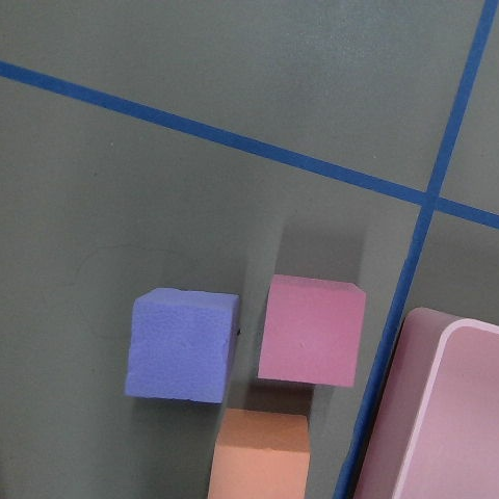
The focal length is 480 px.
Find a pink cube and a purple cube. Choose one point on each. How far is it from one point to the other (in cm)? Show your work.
Pink cube: at (315, 316), depth ≈ 29.4 cm
Purple cube: at (183, 330), depth ≈ 28.9 cm
Difference across the image ≈ 8.0 cm
Depth difference = 29.4 - 28.9 = 0.5 cm
Total distance = √(difference across the image² + depth difference²) = √(8.0² + 0.5²) = 8.0 cm
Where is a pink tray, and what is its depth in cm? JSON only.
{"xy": [495, 413], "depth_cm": 36.1}
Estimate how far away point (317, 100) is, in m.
0.347
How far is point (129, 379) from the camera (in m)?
0.287
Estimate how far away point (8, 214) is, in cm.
33.6
